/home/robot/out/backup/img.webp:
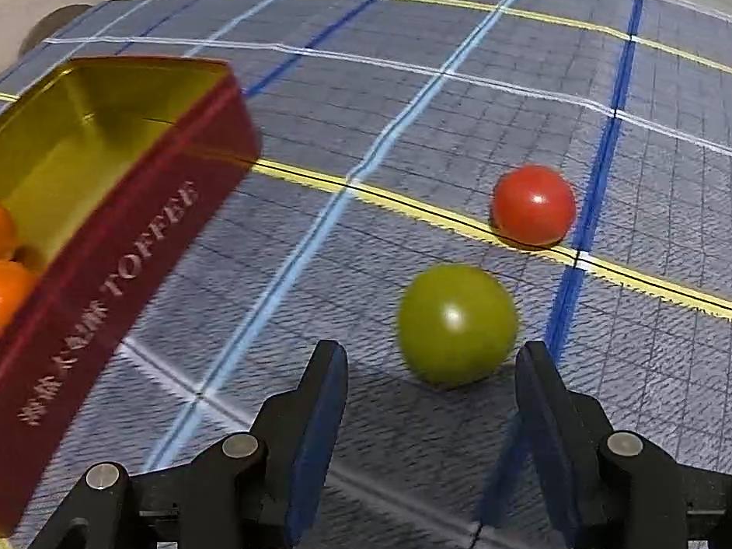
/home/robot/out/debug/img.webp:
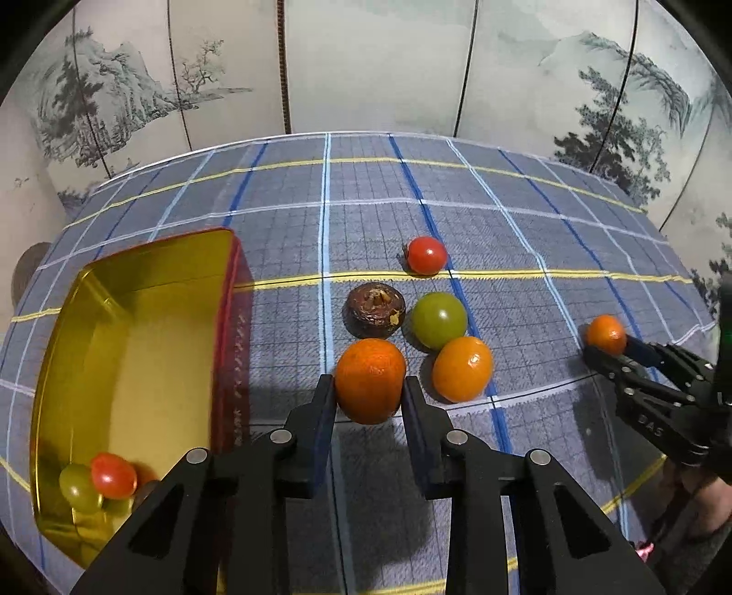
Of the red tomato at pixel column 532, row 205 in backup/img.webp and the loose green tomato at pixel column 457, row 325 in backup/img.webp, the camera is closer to the loose green tomato.
